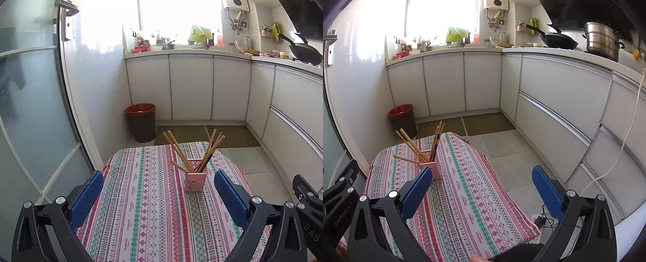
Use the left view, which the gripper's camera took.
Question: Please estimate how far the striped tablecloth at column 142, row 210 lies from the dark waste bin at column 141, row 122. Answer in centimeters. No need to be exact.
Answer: Roughly 80 centimeters.

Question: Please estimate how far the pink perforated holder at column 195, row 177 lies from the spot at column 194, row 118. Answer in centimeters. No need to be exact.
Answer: Roughly 102 centimeters.

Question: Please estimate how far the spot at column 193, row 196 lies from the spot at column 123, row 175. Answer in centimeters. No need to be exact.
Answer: Roughly 30 centimeters.

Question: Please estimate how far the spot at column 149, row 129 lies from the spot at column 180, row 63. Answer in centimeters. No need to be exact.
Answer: Roughly 65 centimeters.

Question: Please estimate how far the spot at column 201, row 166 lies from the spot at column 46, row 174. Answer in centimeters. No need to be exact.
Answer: Roughly 49 centimeters.

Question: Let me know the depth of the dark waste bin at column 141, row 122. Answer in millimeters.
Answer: Roughly 1117 millimeters.

